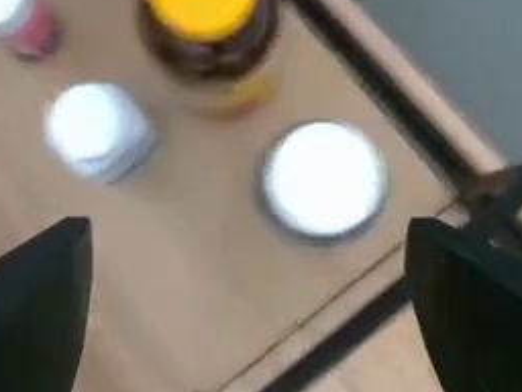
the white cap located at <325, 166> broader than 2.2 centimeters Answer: Yes
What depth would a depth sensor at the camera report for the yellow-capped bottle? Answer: 29 centimeters
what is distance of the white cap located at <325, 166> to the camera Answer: 30 centimeters
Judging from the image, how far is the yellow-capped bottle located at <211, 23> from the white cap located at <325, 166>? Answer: 8 centimeters
